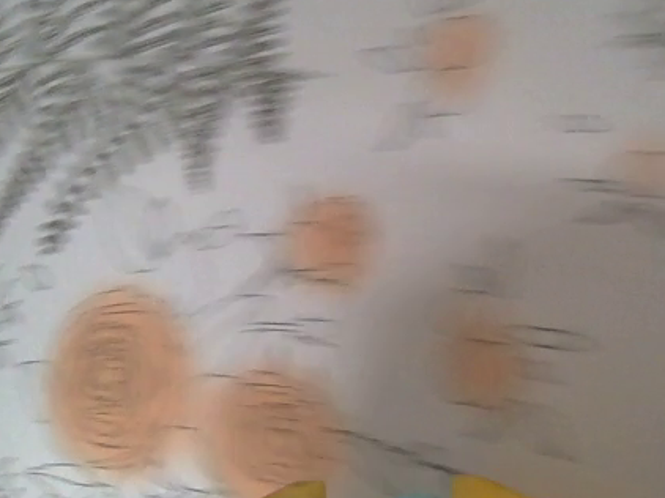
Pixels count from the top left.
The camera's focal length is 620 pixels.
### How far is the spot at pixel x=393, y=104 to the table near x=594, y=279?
5.0 cm.

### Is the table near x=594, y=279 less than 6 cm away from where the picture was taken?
Nope.

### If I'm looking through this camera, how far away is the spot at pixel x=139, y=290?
13.8 cm.

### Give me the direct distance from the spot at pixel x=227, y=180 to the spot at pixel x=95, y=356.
5.0 cm.

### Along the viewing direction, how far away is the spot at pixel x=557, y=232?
10.1 cm.

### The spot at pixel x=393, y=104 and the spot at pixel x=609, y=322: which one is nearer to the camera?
The spot at pixel x=609, y=322.

